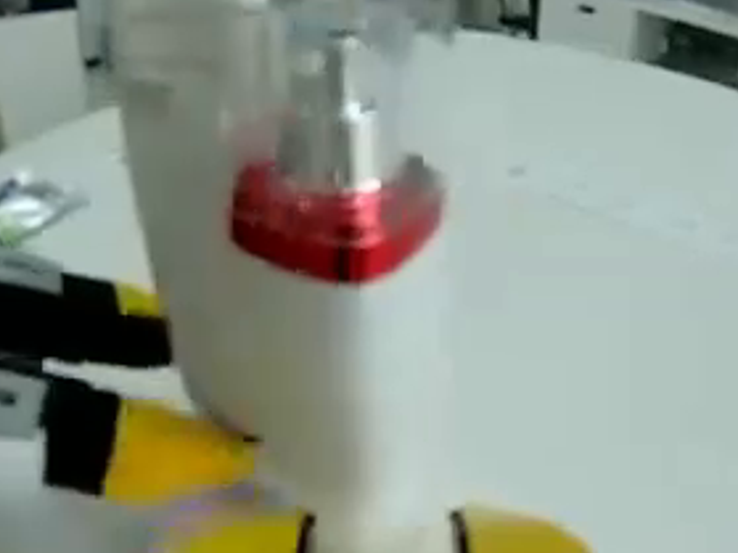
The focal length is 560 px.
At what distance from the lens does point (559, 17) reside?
77.72 inches

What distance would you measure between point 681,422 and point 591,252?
0.146 meters

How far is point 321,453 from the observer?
13.5 centimetres

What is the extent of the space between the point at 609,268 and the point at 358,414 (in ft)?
0.845

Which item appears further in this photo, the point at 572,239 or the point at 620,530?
the point at 572,239

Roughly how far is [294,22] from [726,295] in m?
0.325

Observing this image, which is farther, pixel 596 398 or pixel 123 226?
pixel 123 226

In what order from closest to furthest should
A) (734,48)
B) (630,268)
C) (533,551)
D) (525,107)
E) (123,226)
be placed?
(533,551) → (630,268) → (123,226) → (525,107) → (734,48)

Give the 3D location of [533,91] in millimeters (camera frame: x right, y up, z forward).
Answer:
(209, 237, 658)

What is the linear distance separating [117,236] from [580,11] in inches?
83.68

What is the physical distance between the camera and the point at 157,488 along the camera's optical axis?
15.3cm

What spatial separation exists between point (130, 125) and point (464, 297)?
21.5cm

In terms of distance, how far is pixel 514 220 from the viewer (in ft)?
1.233

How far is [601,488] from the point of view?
0.197 m

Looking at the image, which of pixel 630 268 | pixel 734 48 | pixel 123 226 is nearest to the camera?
pixel 630 268

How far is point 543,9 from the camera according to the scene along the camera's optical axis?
2000mm

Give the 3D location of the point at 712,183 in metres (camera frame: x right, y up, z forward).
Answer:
(0.325, 0.087, 0.446)

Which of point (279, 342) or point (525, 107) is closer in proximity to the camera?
point (279, 342)

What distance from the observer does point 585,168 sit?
45.6 centimetres

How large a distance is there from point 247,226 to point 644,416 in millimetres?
205

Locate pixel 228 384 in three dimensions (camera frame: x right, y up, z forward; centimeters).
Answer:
(-4.0, -3.1, 15.3)

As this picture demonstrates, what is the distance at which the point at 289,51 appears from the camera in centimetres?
9.6

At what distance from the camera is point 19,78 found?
1.629 metres
